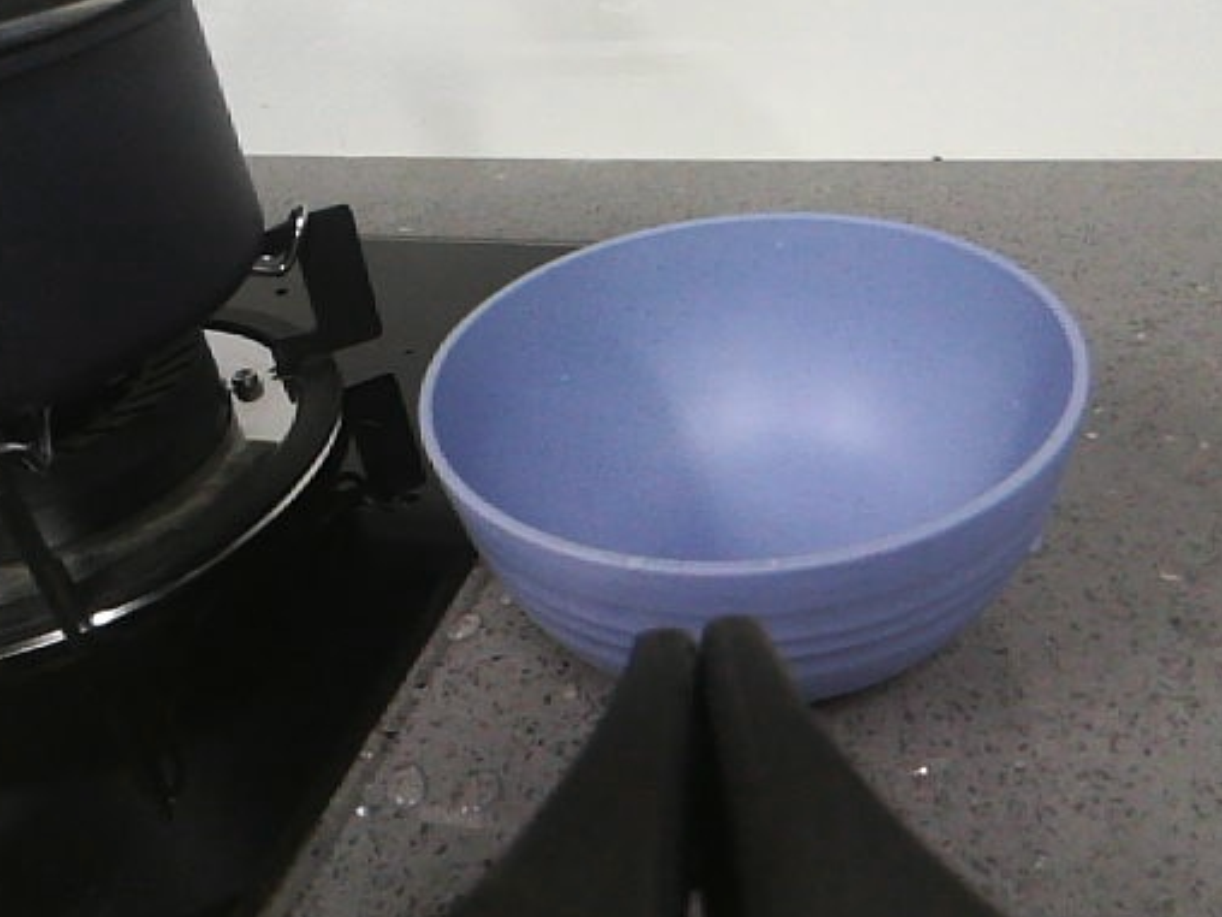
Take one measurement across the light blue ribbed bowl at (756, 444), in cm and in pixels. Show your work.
Actual span ~ 13.5 cm
Edges: (418, 398), (1057, 488)
Apparent span = sqrt((1057 - 418)**2 + (488 - 398)**2) = 645 px
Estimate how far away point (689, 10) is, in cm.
53.5
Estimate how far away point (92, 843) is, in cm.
25.3
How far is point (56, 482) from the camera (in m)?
0.309
